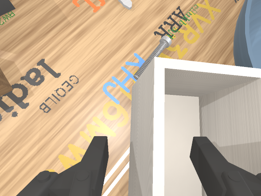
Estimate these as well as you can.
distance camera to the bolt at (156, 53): 5.1 inches.
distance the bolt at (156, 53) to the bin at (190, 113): 2.2 inches.
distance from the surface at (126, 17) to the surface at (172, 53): 2.0 inches.
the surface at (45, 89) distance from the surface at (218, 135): 4.9 inches.
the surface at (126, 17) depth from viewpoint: 5.4 inches.
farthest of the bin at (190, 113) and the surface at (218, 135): The bin at (190, 113).
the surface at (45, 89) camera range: 4.6 inches.
